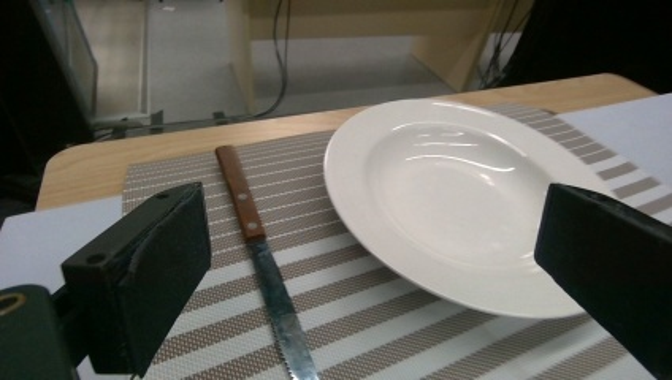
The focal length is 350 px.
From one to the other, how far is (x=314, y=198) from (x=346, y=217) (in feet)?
0.201

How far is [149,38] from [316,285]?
2390mm

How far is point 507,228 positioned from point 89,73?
1677 millimetres

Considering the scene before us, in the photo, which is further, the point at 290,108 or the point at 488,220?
the point at 290,108

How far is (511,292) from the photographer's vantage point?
0.189 metres

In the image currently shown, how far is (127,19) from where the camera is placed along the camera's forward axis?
2224 millimetres

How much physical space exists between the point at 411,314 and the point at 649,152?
35.3cm

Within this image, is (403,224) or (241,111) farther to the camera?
(241,111)

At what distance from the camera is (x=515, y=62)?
1.405 m

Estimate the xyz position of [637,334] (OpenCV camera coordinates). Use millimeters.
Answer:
(62, 30, 71)

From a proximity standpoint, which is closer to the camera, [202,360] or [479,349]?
[202,360]

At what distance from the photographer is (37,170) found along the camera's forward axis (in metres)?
1.054

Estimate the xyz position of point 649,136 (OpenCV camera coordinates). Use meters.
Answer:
(0.359, -0.061, 0.392)

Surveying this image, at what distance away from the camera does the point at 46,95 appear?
3.384 ft

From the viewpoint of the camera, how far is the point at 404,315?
8.01 inches

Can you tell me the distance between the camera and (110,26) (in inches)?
84.30

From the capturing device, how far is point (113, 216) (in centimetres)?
23.6

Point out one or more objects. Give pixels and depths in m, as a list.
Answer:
- knife [262, 255]: 0.218 m
- plate [450, 190]: 0.278 m
